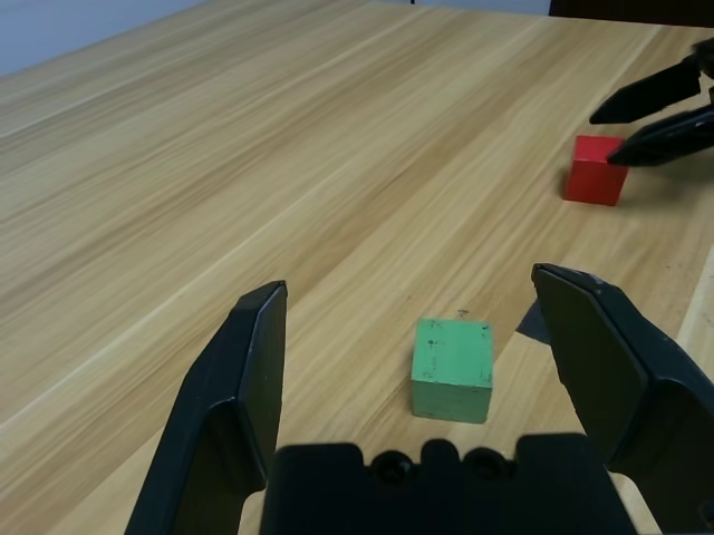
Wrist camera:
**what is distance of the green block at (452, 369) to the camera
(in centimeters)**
22.8 cm

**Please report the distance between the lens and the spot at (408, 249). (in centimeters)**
35.0 cm

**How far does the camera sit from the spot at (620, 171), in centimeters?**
33.5 cm

